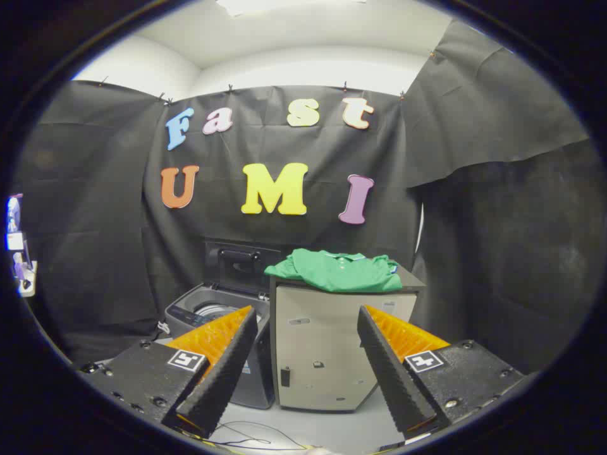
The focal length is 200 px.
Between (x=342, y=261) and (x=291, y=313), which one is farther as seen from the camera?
(x=342, y=261)

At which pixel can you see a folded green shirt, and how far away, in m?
(337, 270), 0.539 m

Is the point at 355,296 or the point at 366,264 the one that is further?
the point at 366,264

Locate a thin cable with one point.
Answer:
[245,442]

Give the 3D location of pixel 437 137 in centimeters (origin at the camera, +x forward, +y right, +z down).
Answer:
(65.5, 57.5, -45.5)

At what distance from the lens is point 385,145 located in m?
1.03

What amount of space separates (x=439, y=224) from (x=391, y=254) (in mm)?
345

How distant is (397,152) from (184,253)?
151.4 cm

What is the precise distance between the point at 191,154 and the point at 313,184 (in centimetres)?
85.3

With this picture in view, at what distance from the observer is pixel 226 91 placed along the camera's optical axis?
3.476 ft

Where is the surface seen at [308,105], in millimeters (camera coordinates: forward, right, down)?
(1061, 20, -879)

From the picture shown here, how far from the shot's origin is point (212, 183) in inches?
44.40

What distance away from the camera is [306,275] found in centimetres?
47.2

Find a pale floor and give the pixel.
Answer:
(318,430)

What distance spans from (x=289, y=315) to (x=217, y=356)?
0.47 metres

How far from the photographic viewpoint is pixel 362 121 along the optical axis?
3.400 ft

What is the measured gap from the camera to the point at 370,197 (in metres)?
1.08

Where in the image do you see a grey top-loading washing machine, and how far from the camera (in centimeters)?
[205, 313], 73.8 centimeters

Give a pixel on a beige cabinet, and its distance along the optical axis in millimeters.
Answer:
[331, 347], 502 millimeters

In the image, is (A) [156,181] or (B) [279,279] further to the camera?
(A) [156,181]

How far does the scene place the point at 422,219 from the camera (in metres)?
0.96

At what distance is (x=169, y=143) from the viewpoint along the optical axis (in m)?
1.10
